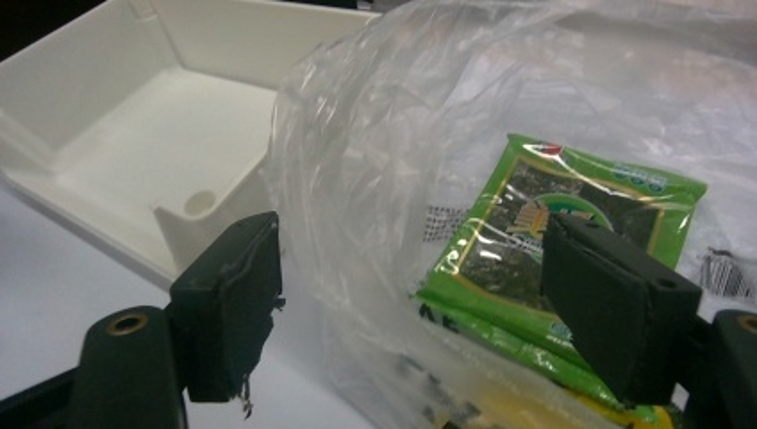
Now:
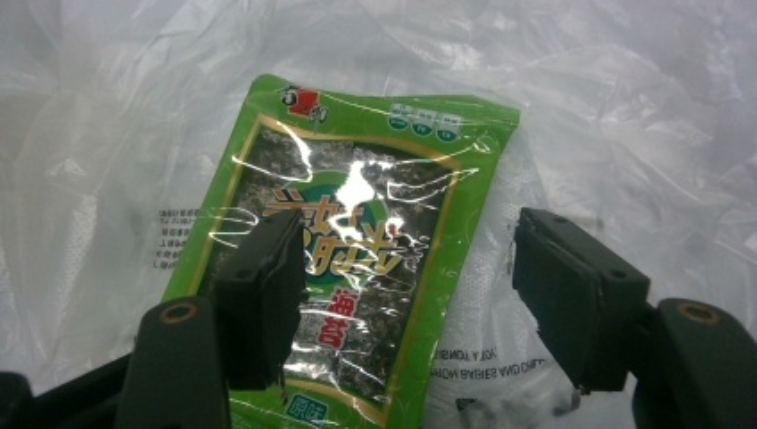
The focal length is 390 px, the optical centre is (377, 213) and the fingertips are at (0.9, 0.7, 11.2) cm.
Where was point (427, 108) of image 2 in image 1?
[641, 169]
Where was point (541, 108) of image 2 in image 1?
[723, 185]
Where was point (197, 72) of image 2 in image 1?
[455, 126]
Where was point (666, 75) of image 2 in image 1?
out of view
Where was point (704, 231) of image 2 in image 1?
out of view
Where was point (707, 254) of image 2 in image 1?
out of view
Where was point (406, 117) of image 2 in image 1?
[625, 172]
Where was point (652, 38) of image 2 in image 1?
out of view
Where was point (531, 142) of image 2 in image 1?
[712, 207]
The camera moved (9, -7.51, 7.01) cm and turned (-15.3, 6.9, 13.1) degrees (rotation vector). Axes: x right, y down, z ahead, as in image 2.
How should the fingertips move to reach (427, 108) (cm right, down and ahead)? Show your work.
In image 1: (641, 169)
Lens distortion: small
With the camera's turn undone = (641, 169) rotated by (15.3, -6.9, -13.1) degrees = (568, 9)
Disparity in x = 568 - 427 = 141 px
Pixels from centre = 568 - 377 = 191 px
Depth = (focal length × move right - pixels from centre × move ahead) / disparity = (390 × 9 - 191 × 7.01) / 141 = (3510 - 1338.91) / 141 = 2171.09 / 141 = 15.4 cm
Right of the camera = (x - centre x) × depth / focal length = (427 - 377) × 15.4 / 390 = 2.0 cm
Down from the camera = (y - centre y) × depth / focal length = (108 - 213) × 15.4 / 390 = -4.1 cm
From the fingertips = (right, down, depth) - fingertips = (2.0, -4.1, 15.4) - (0.9, 0.7, 11.2) = (1.1, -4.8, 4.2) cm
Between the fingers? no
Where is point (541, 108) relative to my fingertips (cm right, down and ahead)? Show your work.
In image 1: (723, 185)
Lens distortion: small
With the camera's turn undone = (723, 185) rotated by (15.3, -6.9, -13.1) degrees = (644, 11)
Disparity in x = 644 - 541 = 103 px
Pixels from centre = 644 - 377 = 267 px
Depth = (focal length × move right - pixels from centre × move ahead) / disparity = (390 × 9 - 267 × 7.01) / 103 = (3510 - 1871.67) / 103 = 1638.33 / 103 = 15.9 cm
Right of the camera = (x - centre x) × depth / focal length = (541 - 377) × 15.9 / 390 = 6.7 cm
Down from the camera = (y - centre y) × depth / focal length = (108 - 213) × 15.9 / 390 = -4.3 cm
From the fingertips = (right, down, depth) - fingertips = (6.7, -4.3, 15.9) - (0.9, 0.7, 11.2) = (5.8, -5.0, 4.7) cm
Between the fingers? no
